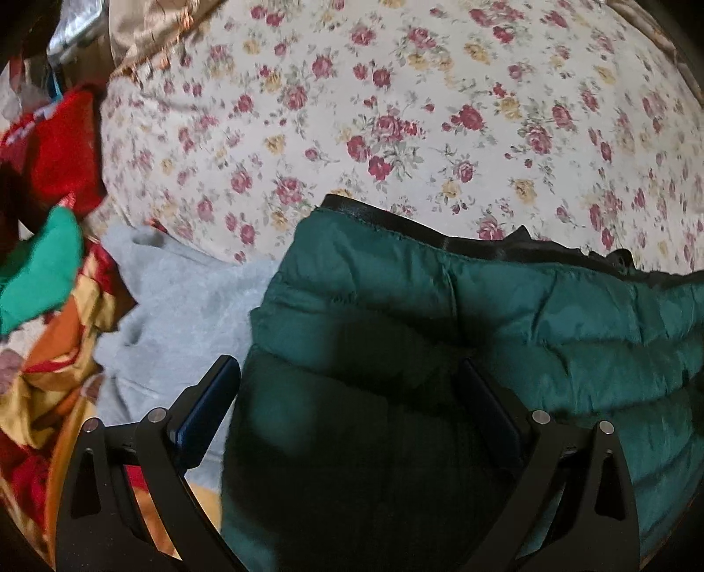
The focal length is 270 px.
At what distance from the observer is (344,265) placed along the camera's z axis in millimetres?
127

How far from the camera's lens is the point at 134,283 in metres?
0.231

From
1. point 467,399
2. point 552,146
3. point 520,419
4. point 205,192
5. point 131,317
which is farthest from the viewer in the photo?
point 205,192

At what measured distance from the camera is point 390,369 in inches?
4.28

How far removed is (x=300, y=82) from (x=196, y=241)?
21.4 cm

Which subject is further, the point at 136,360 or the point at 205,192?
the point at 205,192

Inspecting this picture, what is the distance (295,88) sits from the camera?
23.0 centimetres

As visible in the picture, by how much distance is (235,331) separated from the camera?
0.632 ft

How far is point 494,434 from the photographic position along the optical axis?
7.3cm

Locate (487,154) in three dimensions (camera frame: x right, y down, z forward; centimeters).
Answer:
(12.4, -12.1, 20.0)

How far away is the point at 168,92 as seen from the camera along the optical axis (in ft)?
0.840

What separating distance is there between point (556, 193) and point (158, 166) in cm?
47.4

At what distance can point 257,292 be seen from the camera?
0.719 feet

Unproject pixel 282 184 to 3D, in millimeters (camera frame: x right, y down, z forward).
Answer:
(-66, -103, 249)

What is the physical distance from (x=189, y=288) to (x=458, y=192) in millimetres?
256

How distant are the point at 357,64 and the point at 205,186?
0.214 m

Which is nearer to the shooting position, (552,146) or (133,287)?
(552,146)
